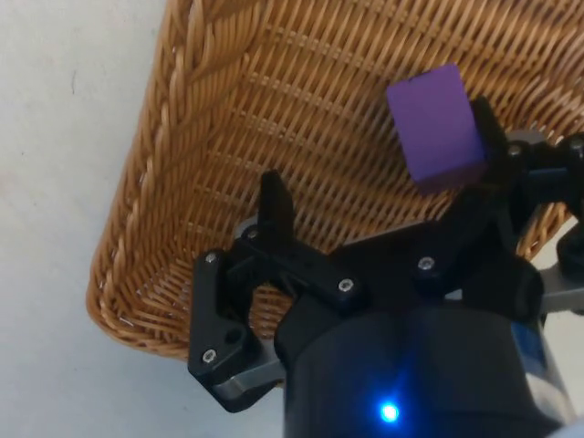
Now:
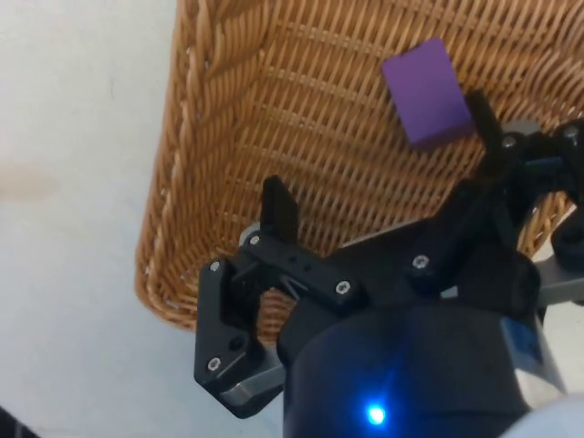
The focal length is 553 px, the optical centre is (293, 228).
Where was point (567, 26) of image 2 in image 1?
[558, 54]
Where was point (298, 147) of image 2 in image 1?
[276, 158]
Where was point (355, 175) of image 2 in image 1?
[332, 190]
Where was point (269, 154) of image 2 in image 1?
[244, 164]
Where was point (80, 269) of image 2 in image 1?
[18, 276]
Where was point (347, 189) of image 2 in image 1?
[322, 204]
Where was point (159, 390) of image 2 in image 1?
[97, 406]
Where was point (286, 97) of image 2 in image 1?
[267, 105]
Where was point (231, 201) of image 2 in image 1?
[197, 211]
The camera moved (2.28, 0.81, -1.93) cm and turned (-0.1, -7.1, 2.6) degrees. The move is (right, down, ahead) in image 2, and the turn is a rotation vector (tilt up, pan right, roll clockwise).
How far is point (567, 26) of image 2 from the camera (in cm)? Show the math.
In image 1: (558, 54)
Lens distortion: small
With the camera's turn undone = (558, 54) rotated by (0.1, 7.1, -2.6) degrees = (639, 26)
Disparity in x = 639 - 567 = 72 px
Pixels from centre = 639 - 293 = 346 px
Depth = (focal length * move right - pixels from centre * move ahead) / disparity = (553 * 2.28 - 346 * (-1.93)) / 72 = (1260.84 - (-667.78)) / 72 = 1928.62 / 72 = 26.8 cm
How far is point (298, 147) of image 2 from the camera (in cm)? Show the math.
In image 1: (276, 158)
Lens distortion: small
With the camera's turn undone = (276, 158) rotated by (0.1, 7.1, -2.6) degrees = (341, 156)
Disparity in x = 341 - 298 = 43 px
Pixels from centre = 341 - 293 = 48 px
Depth = (focal length * move right - pixels from centre * move ahead) / disparity = (553 * 2.28 - 48 * (-1.93)) / 43 = (1260.84 - (-92.64)) / 43 = 1353.48 / 43 = 31.5 cm
